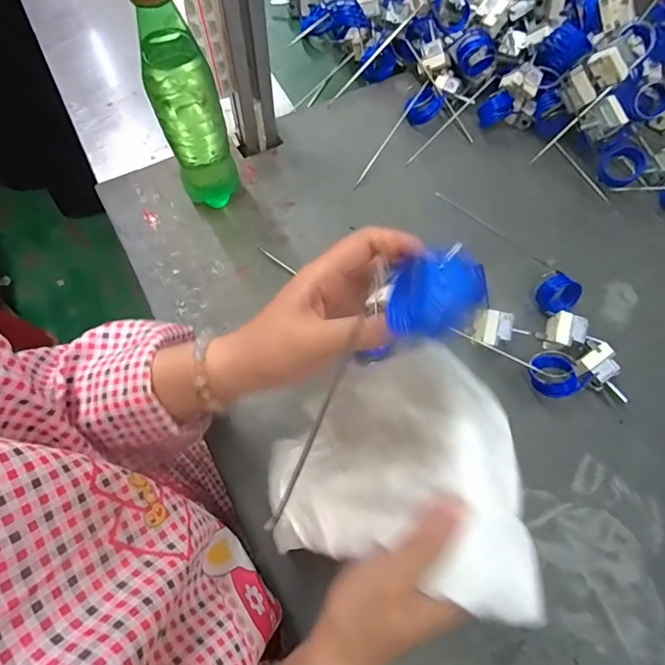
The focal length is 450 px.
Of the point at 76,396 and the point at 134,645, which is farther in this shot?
the point at 76,396

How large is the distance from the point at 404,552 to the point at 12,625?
0.17 metres

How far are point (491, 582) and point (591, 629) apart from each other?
262mm

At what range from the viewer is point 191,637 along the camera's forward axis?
25.1cm

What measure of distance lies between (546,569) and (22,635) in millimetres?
392

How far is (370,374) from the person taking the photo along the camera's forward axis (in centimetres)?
31.9

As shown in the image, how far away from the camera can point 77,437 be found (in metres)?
0.28

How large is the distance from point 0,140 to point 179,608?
1613 mm

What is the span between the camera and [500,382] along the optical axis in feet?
1.52

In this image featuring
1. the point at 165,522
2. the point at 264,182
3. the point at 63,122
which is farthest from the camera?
the point at 63,122

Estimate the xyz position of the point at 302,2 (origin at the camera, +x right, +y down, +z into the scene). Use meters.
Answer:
(-0.044, -0.480, 0.659)

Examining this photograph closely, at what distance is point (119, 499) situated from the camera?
0.791 feet

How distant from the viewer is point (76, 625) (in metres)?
0.20

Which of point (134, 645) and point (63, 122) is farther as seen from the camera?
point (63, 122)

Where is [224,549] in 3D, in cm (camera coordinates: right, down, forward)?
(-7.4, 14.9, 31.1)

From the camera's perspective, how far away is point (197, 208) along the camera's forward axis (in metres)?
0.53

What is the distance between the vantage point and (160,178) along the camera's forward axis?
530 millimetres

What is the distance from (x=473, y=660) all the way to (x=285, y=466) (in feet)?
0.77

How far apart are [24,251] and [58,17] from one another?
2.613ft

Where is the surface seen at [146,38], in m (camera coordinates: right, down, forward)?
(-0.153, -0.241, 0.372)

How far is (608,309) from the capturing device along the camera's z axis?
498 mm

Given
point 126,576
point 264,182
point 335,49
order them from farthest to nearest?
point 335,49
point 264,182
point 126,576

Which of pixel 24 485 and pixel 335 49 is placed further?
pixel 335 49
